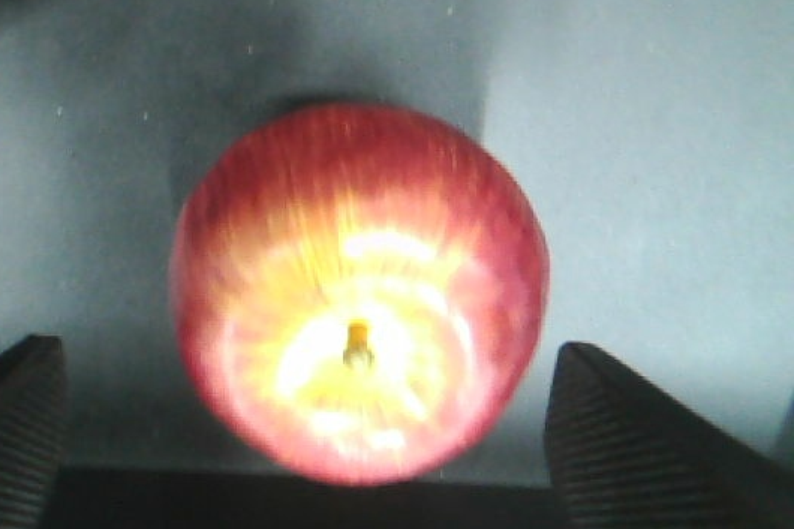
Prompt: How far is the apple seen at (360,273) from the end effector fingertips?
Response: approx. 2.3 cm

